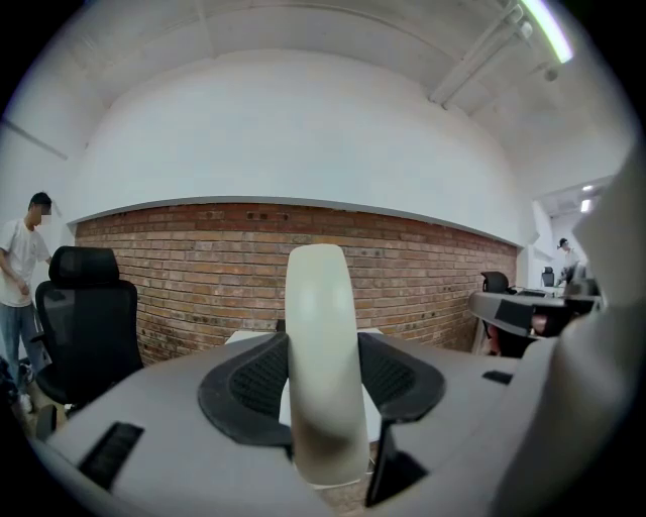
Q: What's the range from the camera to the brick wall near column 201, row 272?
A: The depth is 71.3cm.
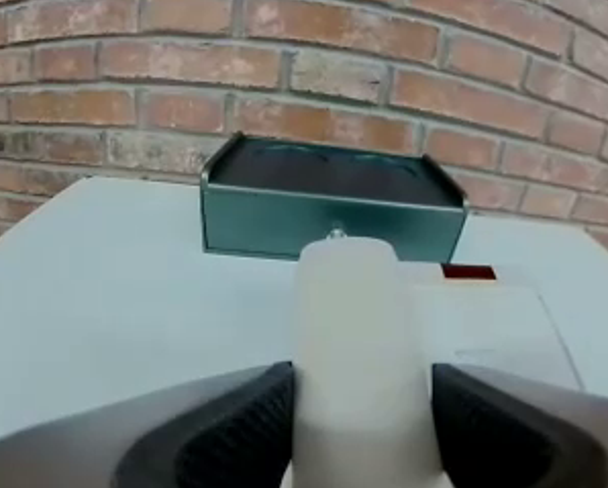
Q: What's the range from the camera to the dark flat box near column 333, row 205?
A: The depth is 25.9cm.
